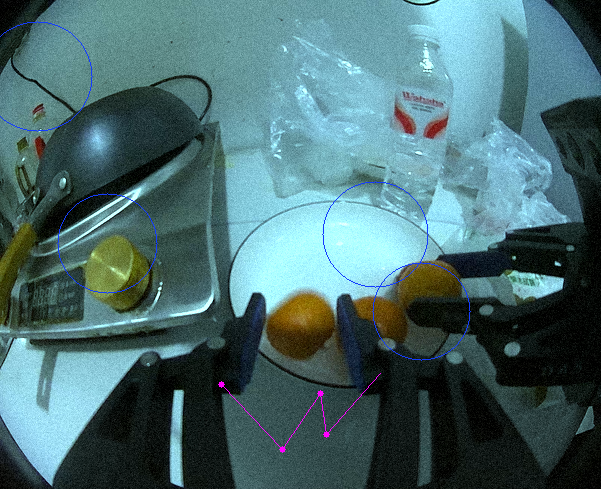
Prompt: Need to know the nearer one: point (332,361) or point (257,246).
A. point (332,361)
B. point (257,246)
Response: A

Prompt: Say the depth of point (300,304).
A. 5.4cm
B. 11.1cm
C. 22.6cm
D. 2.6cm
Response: B

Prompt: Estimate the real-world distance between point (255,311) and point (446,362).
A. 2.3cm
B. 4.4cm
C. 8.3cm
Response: C

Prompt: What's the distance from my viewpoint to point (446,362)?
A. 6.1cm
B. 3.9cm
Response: A

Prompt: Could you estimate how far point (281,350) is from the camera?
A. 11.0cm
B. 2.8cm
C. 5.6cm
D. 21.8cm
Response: A

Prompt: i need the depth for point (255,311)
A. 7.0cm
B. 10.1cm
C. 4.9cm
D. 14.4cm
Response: B

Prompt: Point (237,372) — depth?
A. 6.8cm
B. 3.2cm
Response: A

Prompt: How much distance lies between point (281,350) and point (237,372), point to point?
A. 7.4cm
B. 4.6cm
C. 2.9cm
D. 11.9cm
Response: B

